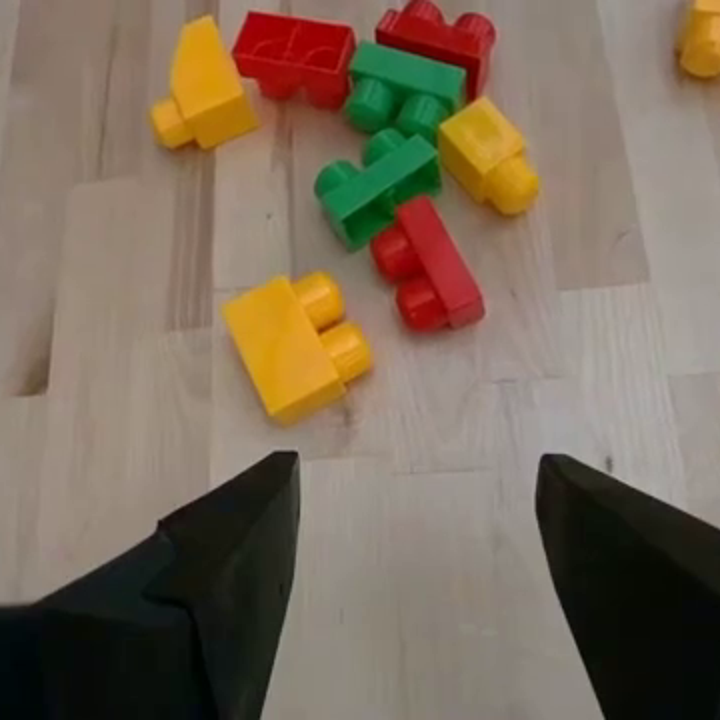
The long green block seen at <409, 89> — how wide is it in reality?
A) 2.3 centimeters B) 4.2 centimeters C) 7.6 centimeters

B

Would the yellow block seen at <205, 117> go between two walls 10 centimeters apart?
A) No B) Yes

B

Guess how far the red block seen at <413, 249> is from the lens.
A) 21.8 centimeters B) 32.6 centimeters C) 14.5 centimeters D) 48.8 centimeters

B

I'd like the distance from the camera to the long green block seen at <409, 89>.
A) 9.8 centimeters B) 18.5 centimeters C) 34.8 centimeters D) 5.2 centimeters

C

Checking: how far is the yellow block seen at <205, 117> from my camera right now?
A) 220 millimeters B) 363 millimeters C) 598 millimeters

B

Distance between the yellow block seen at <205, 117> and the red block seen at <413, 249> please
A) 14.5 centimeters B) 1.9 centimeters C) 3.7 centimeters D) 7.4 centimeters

A

